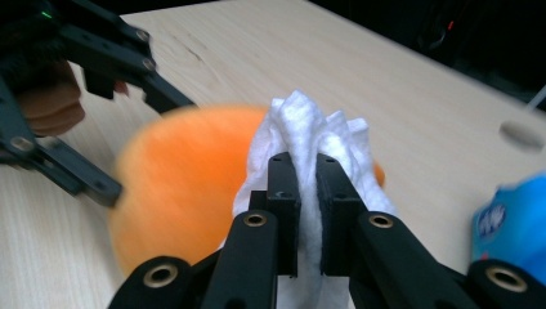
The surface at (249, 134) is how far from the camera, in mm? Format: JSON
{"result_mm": 134}
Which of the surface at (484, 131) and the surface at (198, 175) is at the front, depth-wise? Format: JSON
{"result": "surface at (198, 175)"}
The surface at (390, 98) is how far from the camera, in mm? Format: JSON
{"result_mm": 378}
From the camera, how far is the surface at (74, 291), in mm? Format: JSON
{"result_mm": 177}
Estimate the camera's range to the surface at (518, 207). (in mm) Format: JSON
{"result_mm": 193}
